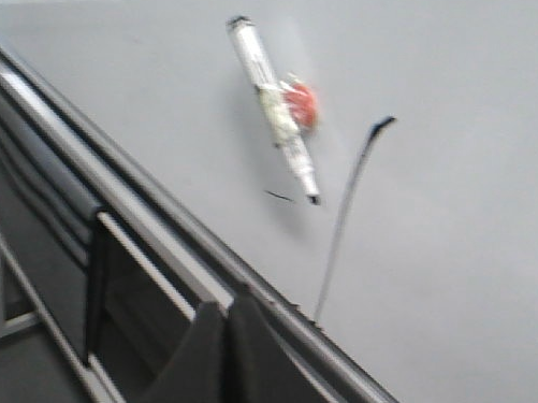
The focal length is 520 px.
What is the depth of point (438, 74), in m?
0.265
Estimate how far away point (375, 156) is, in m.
0.306
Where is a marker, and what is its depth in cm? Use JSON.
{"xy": [248, 45], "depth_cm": 33.5}
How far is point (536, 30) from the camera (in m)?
0.227
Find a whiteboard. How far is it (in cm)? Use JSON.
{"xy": [446, 41], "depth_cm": 25.9}
